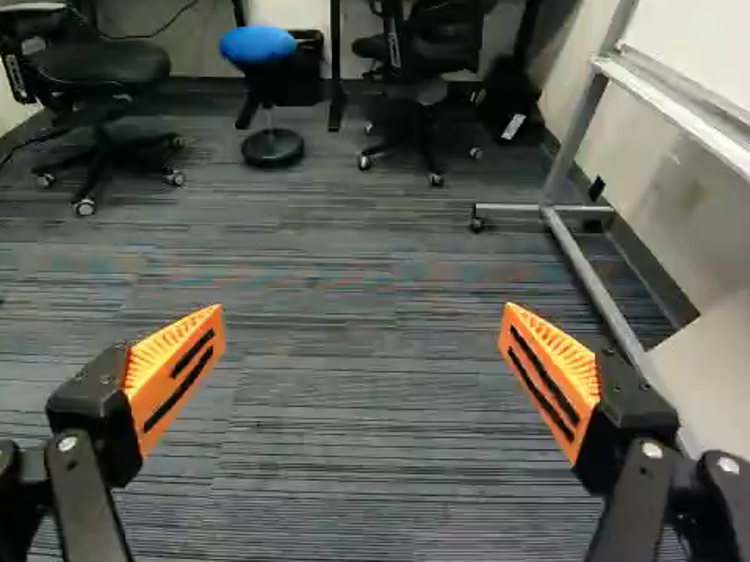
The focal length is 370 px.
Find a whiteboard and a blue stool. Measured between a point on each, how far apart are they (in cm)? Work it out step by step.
Whiteboard: at (736, 11), depth: about 71.3 cm
Blue stool: at (263, 50), depth: about 150.2 cm
Difference in the image plane: about 115.4 cm
Depth difference = 150.2 - 71.3 = 78.9 cm
Distance = sqrt(difference in the image plane^2 + depth difference^2) = sqrt(115.4^2 + 78.9^2) = 139.8 cm
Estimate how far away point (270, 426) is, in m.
0.949
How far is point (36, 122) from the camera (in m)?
2.147
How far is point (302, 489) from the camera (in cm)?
84.7
